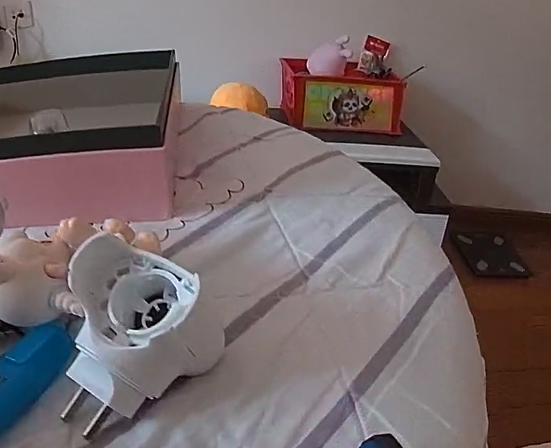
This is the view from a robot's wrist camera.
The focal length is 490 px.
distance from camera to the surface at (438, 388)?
190 mm

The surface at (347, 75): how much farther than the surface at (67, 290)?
1150 mm

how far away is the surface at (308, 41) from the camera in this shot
1450 mm

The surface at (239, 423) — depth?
166 mm

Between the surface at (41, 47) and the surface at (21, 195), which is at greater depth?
the surface at (41, 47)

